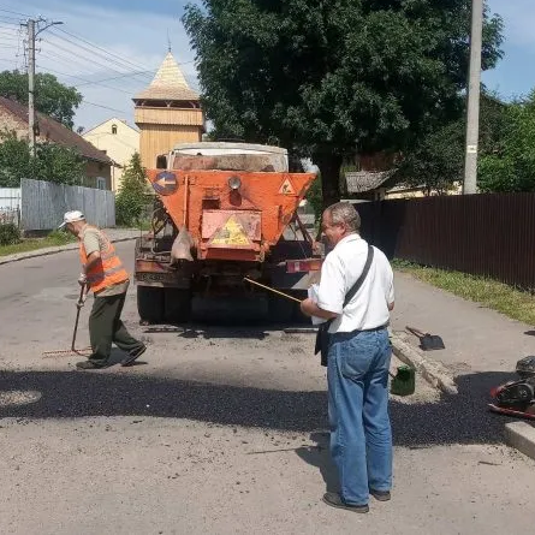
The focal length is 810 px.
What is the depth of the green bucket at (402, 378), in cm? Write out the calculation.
Edge pixels: (402, 365), (402, 396)
Real size ≈ 26.8 cm
Size in pixels = 396 − 365 = 31 px
Distance = focal length × real size / size in pixels = 810 × 26.8 / 31 = 700.3 cm
